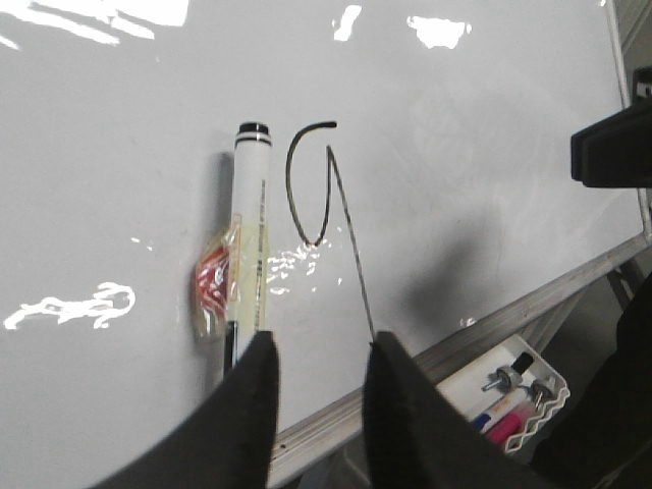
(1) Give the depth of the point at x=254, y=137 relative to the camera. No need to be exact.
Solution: 0.22 m
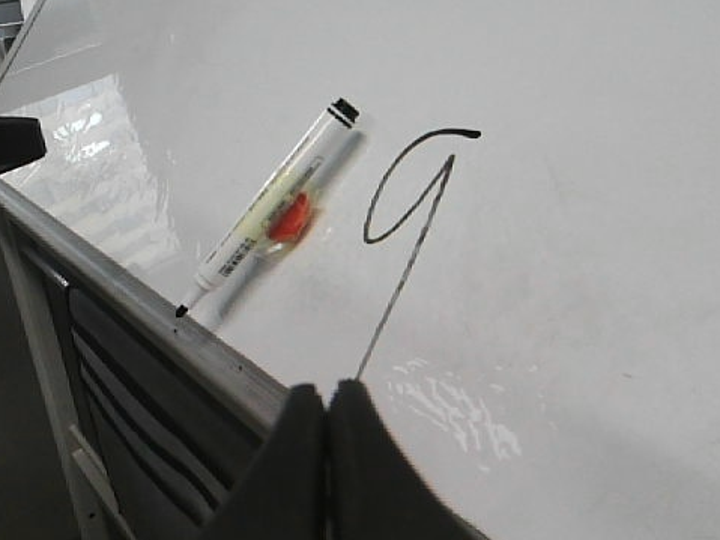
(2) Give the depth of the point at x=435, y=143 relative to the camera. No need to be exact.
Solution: 0.33 m
